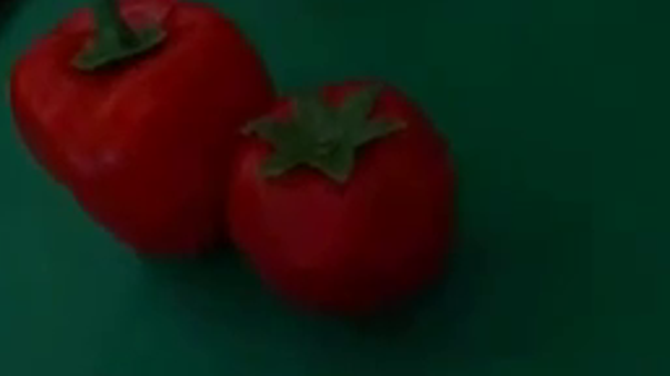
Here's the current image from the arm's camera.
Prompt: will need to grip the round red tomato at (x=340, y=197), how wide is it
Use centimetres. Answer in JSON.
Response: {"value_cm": 6.1}

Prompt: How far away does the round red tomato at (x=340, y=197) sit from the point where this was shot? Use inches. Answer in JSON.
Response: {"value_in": 8.6}

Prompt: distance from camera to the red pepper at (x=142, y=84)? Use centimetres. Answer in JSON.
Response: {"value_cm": 23.8}

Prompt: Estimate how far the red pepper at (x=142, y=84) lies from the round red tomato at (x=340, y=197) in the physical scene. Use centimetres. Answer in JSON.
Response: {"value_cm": 6.8}

